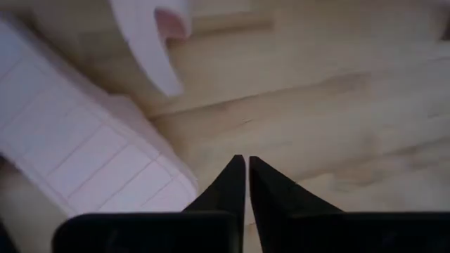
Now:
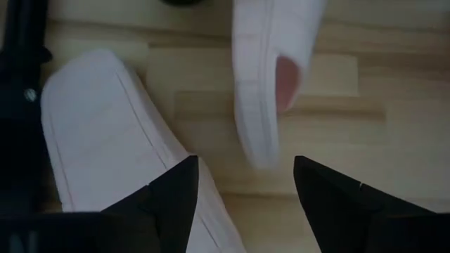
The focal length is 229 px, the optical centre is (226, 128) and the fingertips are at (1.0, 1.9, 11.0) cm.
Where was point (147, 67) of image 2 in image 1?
[34, 13]
